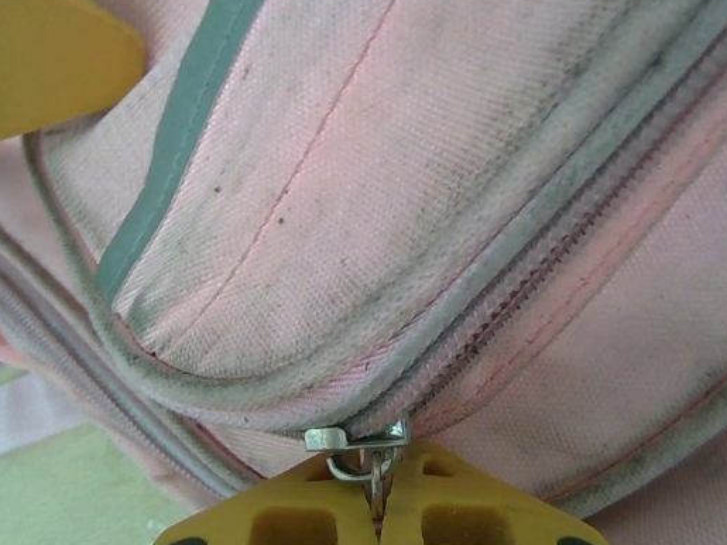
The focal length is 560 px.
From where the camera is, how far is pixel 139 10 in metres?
0.123

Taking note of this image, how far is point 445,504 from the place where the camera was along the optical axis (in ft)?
0.235

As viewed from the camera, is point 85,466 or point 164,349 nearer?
point 164,349

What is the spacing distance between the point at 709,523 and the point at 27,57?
0.146 meters

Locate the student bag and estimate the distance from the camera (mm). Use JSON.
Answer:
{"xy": [494, 150], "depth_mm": 75}

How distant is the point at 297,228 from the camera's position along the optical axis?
0.289ft

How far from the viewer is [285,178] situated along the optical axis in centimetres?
8.7

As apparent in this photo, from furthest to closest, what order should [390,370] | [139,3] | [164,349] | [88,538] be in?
[88,538]
[139,3]
[164,349]
[390,370]

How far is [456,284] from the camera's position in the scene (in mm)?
75

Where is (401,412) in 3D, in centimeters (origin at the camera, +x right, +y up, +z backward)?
(0.5, -2.0, -7.8)

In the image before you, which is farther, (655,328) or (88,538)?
(88,538)

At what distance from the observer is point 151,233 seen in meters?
0.099

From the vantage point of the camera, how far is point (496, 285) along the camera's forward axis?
0.075m

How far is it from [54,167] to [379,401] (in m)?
0.095

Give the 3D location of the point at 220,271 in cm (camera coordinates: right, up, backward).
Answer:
(-2.4, 0.0, -9.4)

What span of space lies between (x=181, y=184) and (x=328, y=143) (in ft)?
0.093

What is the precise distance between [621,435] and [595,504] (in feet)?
0.040

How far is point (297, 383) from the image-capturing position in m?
0.082
